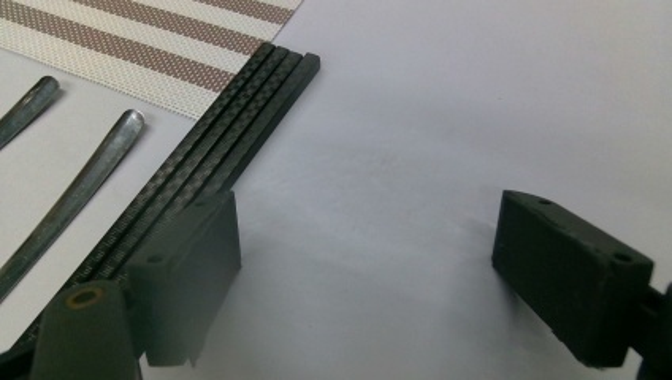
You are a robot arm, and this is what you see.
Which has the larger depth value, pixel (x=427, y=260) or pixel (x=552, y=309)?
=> pixel (x=427, y=260)
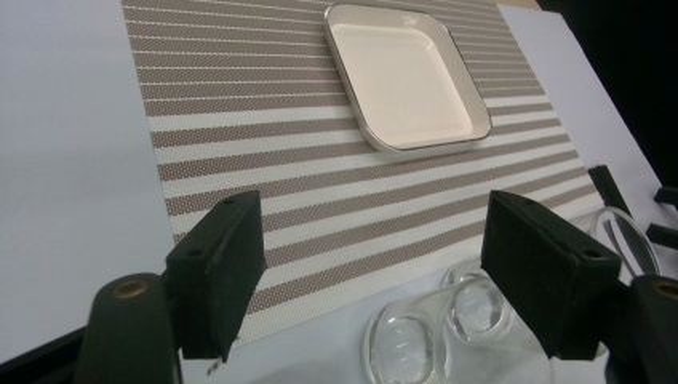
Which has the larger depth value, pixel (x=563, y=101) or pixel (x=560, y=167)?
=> pixel (x=563, y=101)
